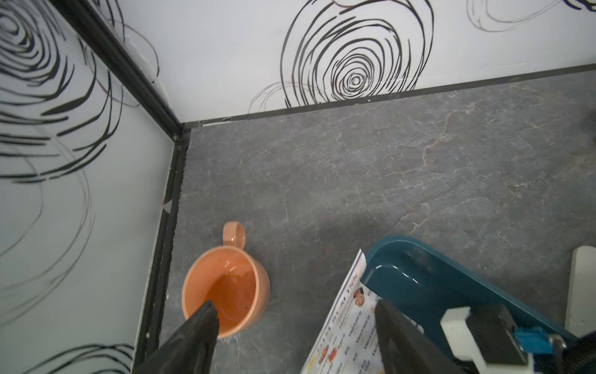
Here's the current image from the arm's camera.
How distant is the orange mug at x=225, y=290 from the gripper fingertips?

25.1 cm

